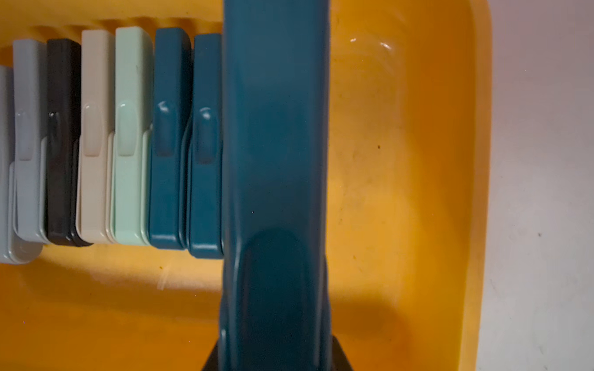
What is the distance between the surface at column 172, row 48 and the surface at column 549, row 343, measured point to point?
a) 183 mm
b) 317 mm
b) 317 mm
depth from camera for the surface at column 68, row 34
a) 229 mm
b) 355 mm
a) 229 mm
please estimate depth for the surface at column 172, row 48
a) 109 mm
b) 196 mm
c) 61 mm
d) 352 mm
b) 196 mm
How far is the surface at column 366, row 263 from where the picture was taken?
a) 948 mm
b) 454 mm
c) 1978 mm
d) 218 mm
d) 218 mm
what depth is the surface at column 137, row 308 at
a) 236 mm
b) 52 mm
c) 110 mm
d) 504 mm
a) 236 mm
Let me know the depth of the surface at column 550, row 283.
a) 207 mm
b) 382 mm
a) 207 mm
Say whether the surface at column 236, row 220 sits closer to the lens than the surface at column 549, row 343 does.
a) No
b) Yes
b) Yes
What's the length of the vector from the surface at column 137, row 308 to the surface at column 366, row 263?
a) 385 mm
b) 186 mm
b) 186 mm
